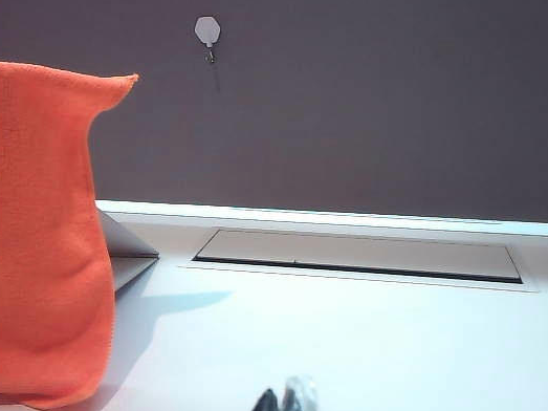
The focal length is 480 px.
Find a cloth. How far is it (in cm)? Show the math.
Location: (51, 305)
Edges: (29, 405), (61, 71)
Apparent size = sqrt((61 - 29)**2 + (405 - 71)**2) = 336 px
Actual size ~ 23.7 cm
Depth = focal length * actual size / apparent size = 480 * 23.7 / 336 = 33.9 cm
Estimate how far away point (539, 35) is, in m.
0.527
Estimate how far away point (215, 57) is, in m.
0.585
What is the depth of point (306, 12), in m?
0.551
